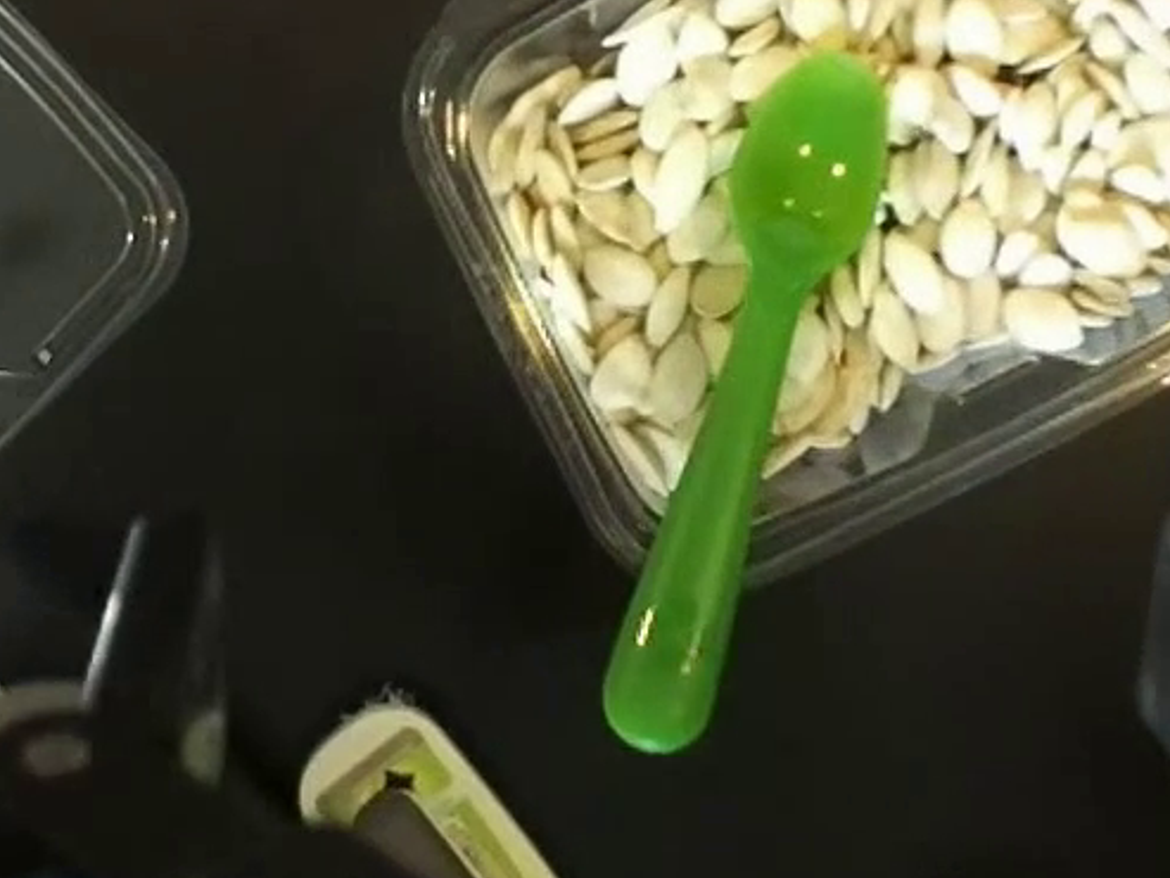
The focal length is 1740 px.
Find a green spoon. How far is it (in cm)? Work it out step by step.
Pixel: (805, 176)
Edges: (666, 750), (836, 52)
Size in pixels = sqrt((836 - 666)^2 + (750 - 52)^2) = 718 px
Physical size: about 15.7 cm
Depth = focal length * physical size / size in pixels = 1740 * 15.7 / 718 = 38.0 cm
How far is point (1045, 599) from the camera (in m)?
0.436
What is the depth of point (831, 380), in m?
0.389
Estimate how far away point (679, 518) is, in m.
0.356
